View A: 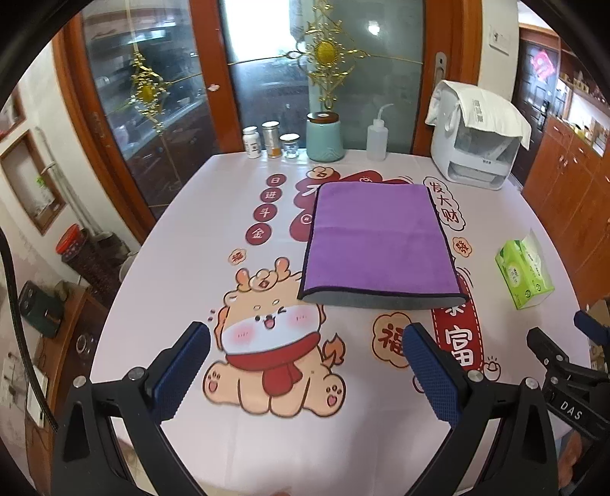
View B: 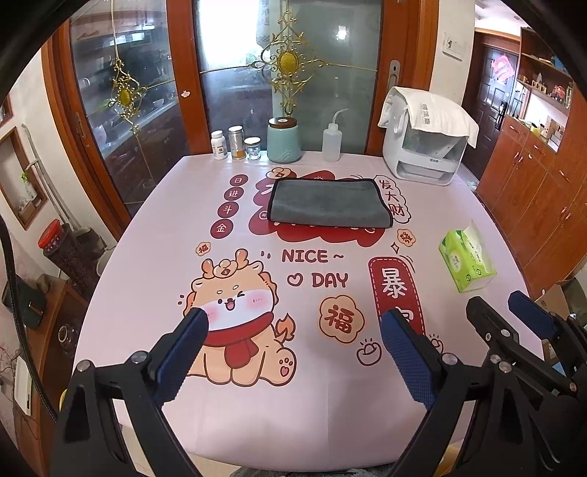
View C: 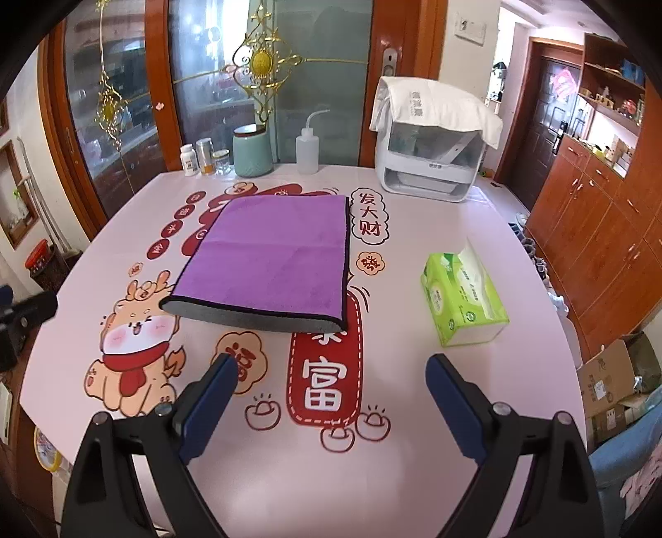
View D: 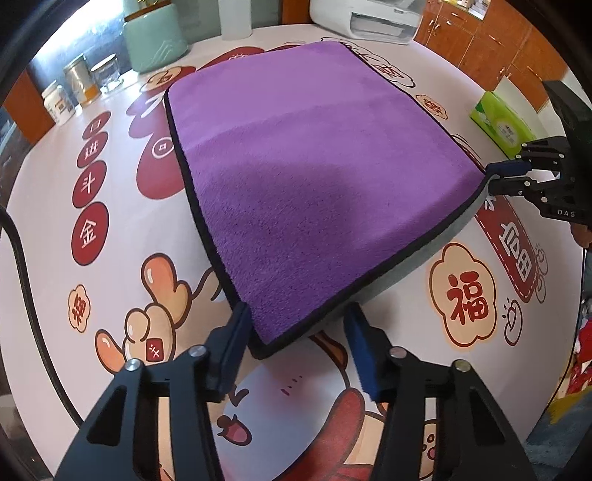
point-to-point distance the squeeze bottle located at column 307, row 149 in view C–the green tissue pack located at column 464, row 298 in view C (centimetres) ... 53.3
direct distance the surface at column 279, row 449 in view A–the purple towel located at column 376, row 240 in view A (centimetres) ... 39.3
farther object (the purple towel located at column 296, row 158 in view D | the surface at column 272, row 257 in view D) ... purple towel located at column 296, row 158 in view D
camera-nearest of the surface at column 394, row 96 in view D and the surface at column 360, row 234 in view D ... surface at column 360, row 234 in view D
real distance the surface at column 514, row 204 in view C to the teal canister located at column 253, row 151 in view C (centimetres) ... 288.6
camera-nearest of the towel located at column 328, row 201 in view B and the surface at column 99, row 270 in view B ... towel located at column 328, row 201 in view B
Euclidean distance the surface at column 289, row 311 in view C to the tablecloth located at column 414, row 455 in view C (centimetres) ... 25.9
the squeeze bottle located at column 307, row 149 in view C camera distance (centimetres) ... 59.9
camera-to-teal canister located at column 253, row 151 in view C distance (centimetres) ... 57.7
